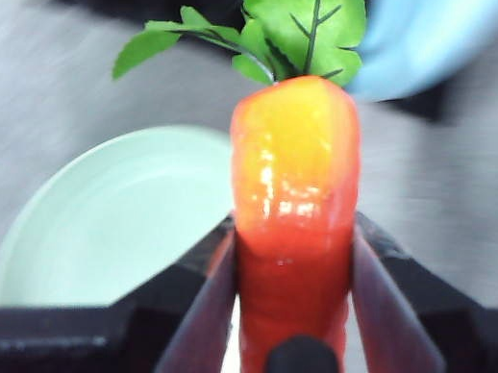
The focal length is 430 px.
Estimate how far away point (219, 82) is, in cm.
34.3
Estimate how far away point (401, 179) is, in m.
0.29
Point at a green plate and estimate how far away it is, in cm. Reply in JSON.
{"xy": [126, 209], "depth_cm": 30.9}
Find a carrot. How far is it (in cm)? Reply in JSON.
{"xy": [294, 128], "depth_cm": 11.1}
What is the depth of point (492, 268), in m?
0.25
